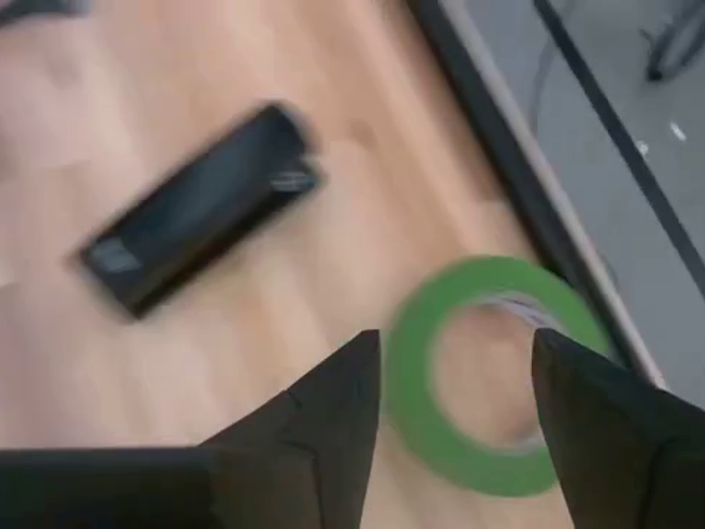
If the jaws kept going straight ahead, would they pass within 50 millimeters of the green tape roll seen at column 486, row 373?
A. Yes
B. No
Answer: B. No
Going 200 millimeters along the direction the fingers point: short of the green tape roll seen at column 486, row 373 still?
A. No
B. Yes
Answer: A. No
